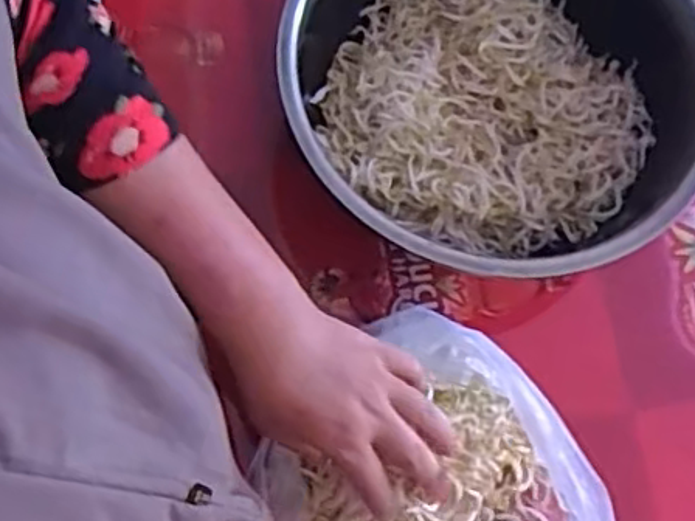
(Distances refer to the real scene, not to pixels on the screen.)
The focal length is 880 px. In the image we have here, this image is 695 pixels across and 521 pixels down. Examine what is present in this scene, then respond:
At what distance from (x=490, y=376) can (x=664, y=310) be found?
0.576 feet

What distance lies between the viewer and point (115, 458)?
1.026ft

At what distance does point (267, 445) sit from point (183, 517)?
0.19 metres

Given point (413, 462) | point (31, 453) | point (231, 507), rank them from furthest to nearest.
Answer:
point (413, 462)
point (231, 507)
point (31, 453)

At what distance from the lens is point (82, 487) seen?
11.32 inches

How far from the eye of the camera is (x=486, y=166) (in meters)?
0.66

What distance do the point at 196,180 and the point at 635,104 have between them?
367mm

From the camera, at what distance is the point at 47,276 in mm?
279

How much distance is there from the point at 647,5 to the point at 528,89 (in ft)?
0.32

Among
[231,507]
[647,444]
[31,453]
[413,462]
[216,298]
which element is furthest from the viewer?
[647,444]

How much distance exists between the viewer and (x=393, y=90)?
0.64m

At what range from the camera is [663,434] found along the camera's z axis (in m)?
0.64

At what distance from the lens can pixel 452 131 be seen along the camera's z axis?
2.154ft

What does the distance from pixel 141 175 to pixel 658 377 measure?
419 mm

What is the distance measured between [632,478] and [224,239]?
361 millimetres

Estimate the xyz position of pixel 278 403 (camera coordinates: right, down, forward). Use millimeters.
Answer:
(-38, 79, 482)

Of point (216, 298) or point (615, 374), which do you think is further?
point (615, 374)

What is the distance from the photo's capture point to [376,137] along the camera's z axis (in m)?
0.64

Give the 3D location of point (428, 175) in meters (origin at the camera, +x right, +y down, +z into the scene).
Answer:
(0.058, -0.061, 0.637)

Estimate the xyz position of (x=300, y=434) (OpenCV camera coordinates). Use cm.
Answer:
(-2.7, 9.8, 49.3)

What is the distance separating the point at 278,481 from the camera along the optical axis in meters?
0.56

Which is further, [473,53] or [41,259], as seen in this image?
[473,53]

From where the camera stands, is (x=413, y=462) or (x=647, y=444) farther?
(x=647, y=444)
